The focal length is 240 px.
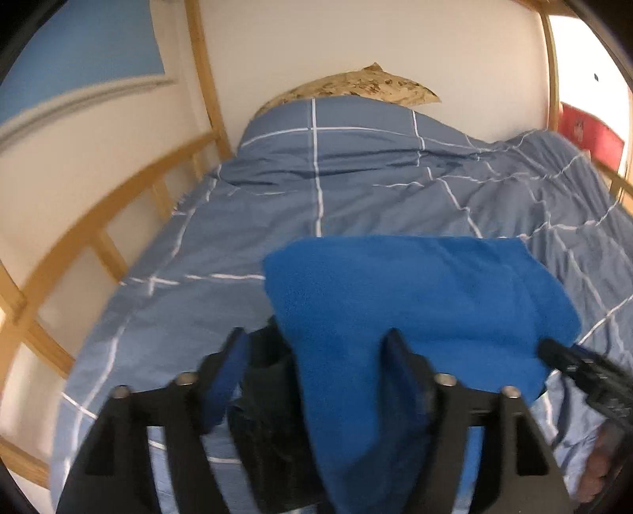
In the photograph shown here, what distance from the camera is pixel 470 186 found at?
0.528m

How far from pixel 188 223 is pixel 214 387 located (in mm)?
566

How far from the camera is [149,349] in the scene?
293 millimetres

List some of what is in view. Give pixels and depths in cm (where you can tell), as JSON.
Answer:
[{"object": "blue checked duvet", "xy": [356, 190], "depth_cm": 55.7}, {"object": "dark folded garment", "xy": [269, 399], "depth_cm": 10.9}, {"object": "patterned pillow", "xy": [356, 87], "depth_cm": 60.1}, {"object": "folded bright blue fleece pants", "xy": [415, 293], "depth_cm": 12.0}, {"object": "red box", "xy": [586, 131]}, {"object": "wooden rail", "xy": [79, 222]}]

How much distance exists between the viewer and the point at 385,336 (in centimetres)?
10.0

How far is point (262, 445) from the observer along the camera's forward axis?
0.330 feet

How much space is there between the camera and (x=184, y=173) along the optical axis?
30.30 inches

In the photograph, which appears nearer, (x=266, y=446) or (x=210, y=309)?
(x=266, y=446)

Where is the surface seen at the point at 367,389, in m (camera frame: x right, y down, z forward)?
(0.022, 0.049, 0.089)

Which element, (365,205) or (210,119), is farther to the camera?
(210,119)

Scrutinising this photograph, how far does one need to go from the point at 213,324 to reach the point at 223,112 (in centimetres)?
108.2

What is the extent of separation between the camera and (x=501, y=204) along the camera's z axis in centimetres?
44.3

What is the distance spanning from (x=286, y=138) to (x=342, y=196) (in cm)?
24.6

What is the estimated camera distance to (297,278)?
123 millimetres

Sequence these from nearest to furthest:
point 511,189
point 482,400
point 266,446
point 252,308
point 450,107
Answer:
point 482,400 < point 266,446 < point 252,308 < point 511,189 < point 450,107

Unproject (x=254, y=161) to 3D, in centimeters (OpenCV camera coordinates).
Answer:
(-17.2, -31.0, 63.4)

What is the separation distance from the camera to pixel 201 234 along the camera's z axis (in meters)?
0.493

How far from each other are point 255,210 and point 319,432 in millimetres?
504
